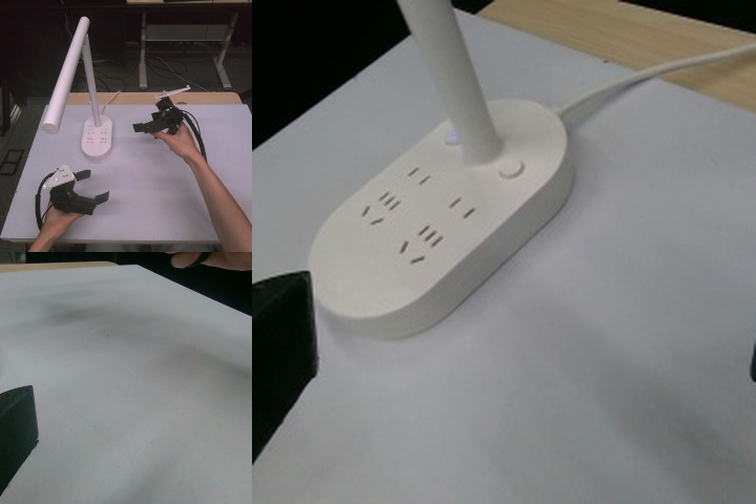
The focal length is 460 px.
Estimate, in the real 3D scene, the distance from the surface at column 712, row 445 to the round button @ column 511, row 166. 168 millimeters
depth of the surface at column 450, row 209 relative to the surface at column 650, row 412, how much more 58 millimeters
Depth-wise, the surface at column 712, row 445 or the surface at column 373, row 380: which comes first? the surface at column 712, row 445
